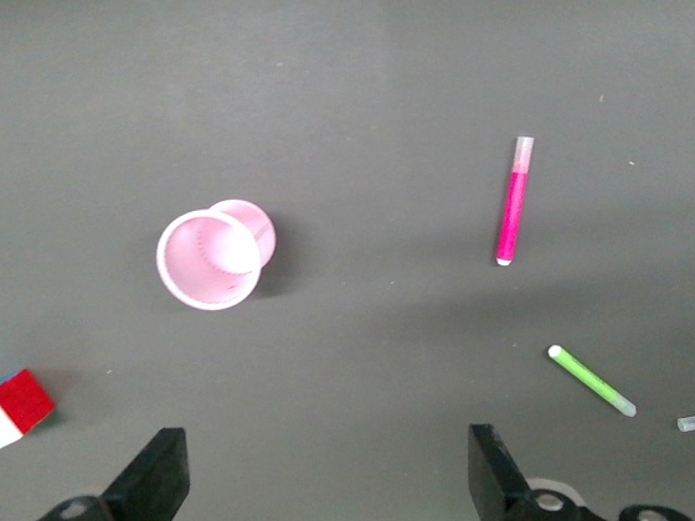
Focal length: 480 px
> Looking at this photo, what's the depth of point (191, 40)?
47.2 centimeters from the camera.
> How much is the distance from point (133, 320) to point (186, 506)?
It's about 25.9 centimeters.
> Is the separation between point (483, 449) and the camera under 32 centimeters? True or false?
true
